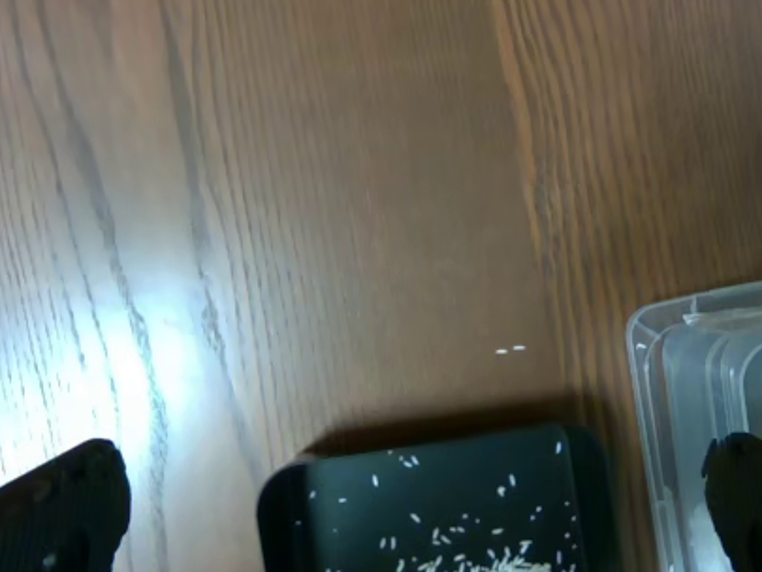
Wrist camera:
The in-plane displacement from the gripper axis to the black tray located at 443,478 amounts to 1.9cm to the right and 20.7cm down.
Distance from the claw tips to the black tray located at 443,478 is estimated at 28.5cm.
